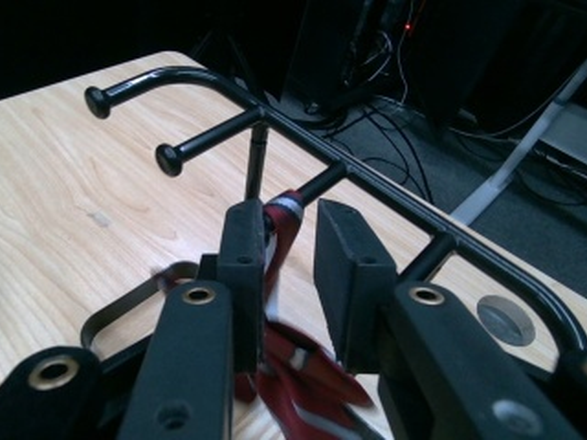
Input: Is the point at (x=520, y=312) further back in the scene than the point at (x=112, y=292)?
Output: Yes
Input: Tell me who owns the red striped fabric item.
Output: I can't tell from the photo who owns it.
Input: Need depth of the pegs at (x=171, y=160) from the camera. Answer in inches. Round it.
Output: 5
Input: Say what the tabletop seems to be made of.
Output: It seems to be made of light-coloured wood or a wood-effect laminate.
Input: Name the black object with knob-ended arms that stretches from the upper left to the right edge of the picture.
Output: A black rack with pegs
